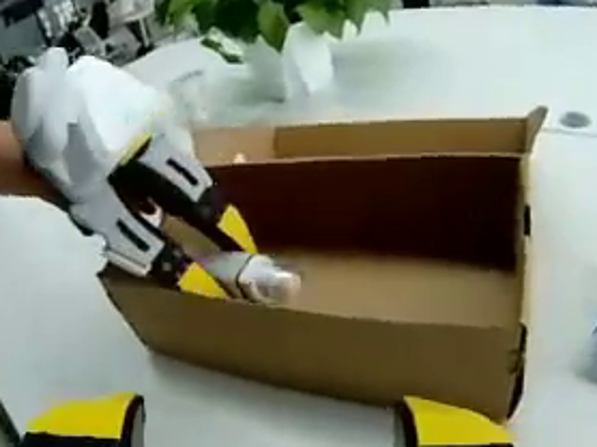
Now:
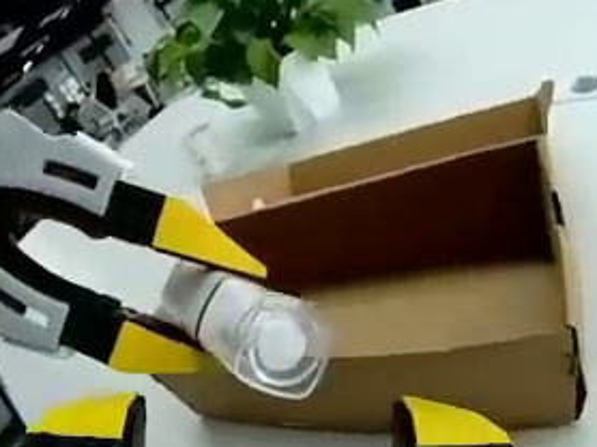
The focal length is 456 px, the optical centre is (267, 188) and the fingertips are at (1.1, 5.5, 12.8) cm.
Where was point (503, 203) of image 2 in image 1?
[476, 207]
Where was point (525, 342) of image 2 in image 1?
[475, 333]
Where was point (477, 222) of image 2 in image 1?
[448, 218]
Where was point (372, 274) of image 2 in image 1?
[340, 243]
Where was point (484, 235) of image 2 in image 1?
[452, 230]
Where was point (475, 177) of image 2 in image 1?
[455, 178]
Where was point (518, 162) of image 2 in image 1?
[498, 174]
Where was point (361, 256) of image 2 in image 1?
[332, 227]
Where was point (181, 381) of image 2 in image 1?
[135, 312]
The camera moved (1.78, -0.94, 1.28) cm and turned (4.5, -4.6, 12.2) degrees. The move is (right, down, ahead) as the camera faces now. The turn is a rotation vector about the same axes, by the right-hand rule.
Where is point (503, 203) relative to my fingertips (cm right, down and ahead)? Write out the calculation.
Same point in image 1: (476, 207)
Lens distortion: too large to triangulate
Depth ≈ 29.1 cm
Right of the camera ≈ 16.6 cm
Down from the camera ≈ 1.0 cm
From the fingertips = (right, down, depth) − fingertips = (16.6, 1.0, 29.1) − (1.1, 5.5, 12.8) = (15.5, -4.5, 16.3) cm
Between the fingers? no
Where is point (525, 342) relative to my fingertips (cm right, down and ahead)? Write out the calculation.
Same point in image 1: (475, 333)
Lens distortion: too large to triangulate
Depth ≈ 16.1 cm
Right of the camera ≈ 10.8 cm
Down from the camera ≈ 6.5 cm
From the fingertips = (right, down, depth) − fingertips = (10.8, 6.5, 16.1) − (1.1, 5.5, 12.8) = (9.7, 1.0, 3.3) cm
Between the fingers? no
